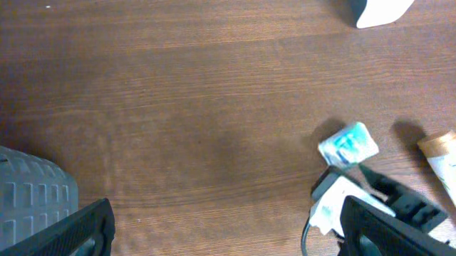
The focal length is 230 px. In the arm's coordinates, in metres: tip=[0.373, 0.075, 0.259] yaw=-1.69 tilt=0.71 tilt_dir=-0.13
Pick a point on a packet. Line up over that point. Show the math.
Packet: pixel (348, 144)
Going straight down, the gripper lands at: (225, 194)
Error right in the image ~ 0.182 m
Error up in the image ~ 0.074 m
Image right, in the arm's axes = (cos(yaw), sin(yaw)) = (cos(-1.69), sin(-1.69)) = (-0.119, -0.993)
Image up, in the arm's axes = (-sin(yaw), cos(yaw)) = (0.993, -0.119)
Move = error right * image right + error up * image up = 0.182 * (-0.119, -0.993) + 0.074 * (0.993, -0.119) = (0.052, -0.190) m
Goal = tip + move = (0.373, 0.075) + (0.052, -0.190) = (0.425, -0.115) m
Length of the move = sqrt(0.052**2 + (-0.190)**2) = 0.197 m
Lined up before the move (within 0.02 m)? 0.197 >= 0.02, so no
